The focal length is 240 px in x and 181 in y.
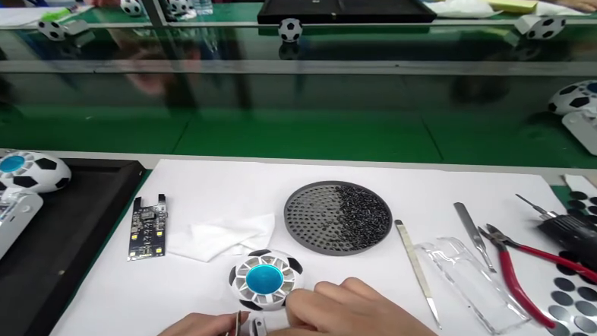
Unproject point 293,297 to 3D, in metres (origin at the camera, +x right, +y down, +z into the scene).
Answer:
(-0.003, 0.118, 0.143)

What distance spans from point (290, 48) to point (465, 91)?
1.141 metres

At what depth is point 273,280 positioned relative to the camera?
160 mm

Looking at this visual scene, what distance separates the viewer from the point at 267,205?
10.85 inches

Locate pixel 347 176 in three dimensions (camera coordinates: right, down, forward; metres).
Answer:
(0.063, 0.018, 0.321)

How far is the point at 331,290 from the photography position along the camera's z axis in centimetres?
15.5

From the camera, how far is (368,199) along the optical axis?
27.8 cm

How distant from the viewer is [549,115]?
48.3cm

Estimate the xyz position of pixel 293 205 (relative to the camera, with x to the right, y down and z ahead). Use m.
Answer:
(-0.006, 0.060, 0.273)

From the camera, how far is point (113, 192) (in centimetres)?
25.9

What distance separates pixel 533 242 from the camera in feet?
0.866

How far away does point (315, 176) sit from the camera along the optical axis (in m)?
0.317

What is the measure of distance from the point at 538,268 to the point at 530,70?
1.348 meters

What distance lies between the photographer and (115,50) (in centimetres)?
132.8

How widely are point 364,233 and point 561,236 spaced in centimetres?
19.6

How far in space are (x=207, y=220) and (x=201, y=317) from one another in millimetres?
133

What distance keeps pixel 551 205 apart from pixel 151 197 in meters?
0.484
